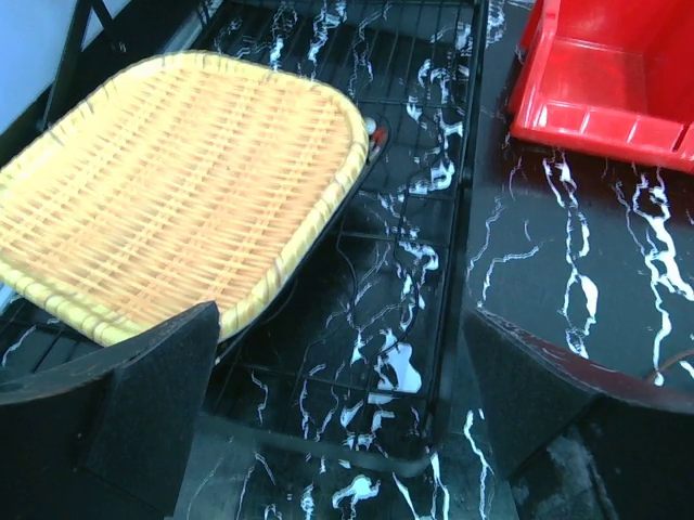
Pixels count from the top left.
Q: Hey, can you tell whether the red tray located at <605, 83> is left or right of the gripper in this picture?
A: right
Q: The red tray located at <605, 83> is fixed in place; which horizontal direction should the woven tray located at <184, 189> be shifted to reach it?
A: right
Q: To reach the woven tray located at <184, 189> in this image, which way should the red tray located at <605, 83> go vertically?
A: down
